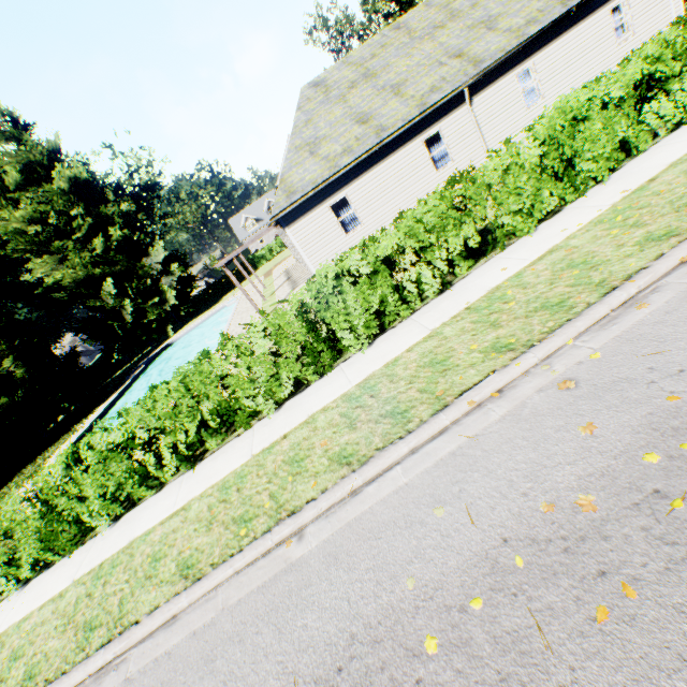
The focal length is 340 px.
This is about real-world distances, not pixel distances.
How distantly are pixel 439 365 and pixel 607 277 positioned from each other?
99.9 inches

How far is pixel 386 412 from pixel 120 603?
473 cm

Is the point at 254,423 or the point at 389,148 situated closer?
the point at 254,423

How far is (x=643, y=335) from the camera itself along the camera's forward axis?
149 inches

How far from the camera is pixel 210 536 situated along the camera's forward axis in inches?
199

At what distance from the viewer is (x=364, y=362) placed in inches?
266

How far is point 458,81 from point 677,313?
1539 cm

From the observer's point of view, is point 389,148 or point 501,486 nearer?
point 501,486

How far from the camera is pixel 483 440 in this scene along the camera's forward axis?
3852 mm

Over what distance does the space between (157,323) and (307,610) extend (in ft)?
129

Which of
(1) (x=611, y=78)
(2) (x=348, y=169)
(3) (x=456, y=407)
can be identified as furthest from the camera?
(2) (x=348, y=169)

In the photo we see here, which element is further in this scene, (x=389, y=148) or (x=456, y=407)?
(x=389, y=148)

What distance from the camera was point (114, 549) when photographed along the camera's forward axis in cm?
638

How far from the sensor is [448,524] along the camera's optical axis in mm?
3303

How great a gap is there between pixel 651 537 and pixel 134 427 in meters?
7.53

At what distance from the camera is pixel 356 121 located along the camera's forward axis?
1545 cm

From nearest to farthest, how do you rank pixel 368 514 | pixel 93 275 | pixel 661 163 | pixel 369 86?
pixel 368 514 → pixel 661 163 → pixel 369 86 → pixel 93 275

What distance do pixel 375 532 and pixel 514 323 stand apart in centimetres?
346

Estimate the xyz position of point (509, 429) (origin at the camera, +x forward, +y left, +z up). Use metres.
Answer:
(3.77, -1.82, -0.95)

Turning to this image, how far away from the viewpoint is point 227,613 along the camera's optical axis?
3.93 m

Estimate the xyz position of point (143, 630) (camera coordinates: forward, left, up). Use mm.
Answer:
(4309, 2511, -3602)

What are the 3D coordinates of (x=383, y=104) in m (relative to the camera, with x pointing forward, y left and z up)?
(15.41, -1.81, 10.71)

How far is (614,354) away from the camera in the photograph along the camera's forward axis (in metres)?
3.79
